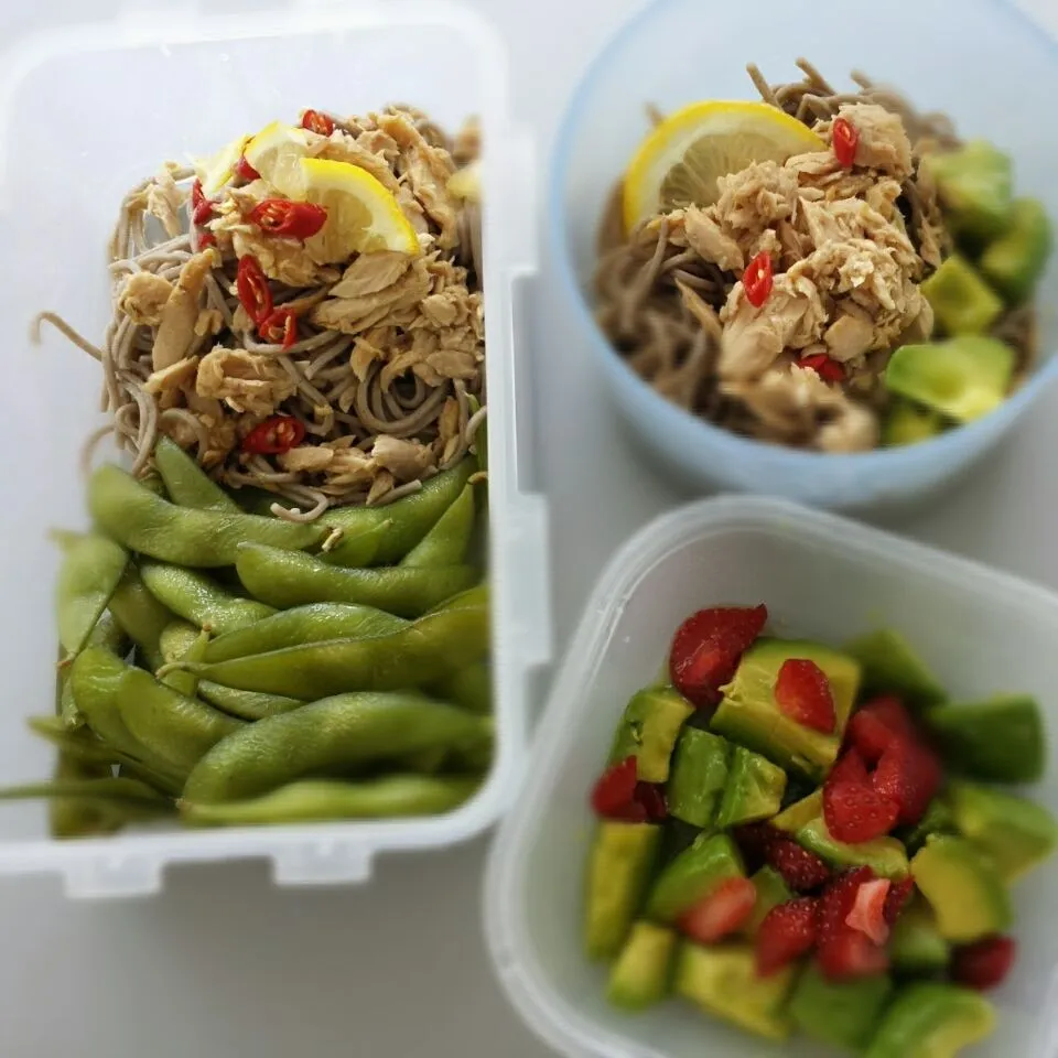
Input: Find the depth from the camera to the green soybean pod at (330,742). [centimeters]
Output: Roughly 32.4cm.
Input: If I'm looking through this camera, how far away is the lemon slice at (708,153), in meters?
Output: 0.345m or so.
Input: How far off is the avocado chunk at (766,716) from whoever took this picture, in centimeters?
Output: 32.7cm or so.
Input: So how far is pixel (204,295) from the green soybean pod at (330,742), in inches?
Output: Estimated: 4.0in.
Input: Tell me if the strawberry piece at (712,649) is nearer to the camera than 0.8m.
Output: Yes.
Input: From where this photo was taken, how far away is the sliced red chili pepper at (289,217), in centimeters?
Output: Somewhere near 34.5cm.
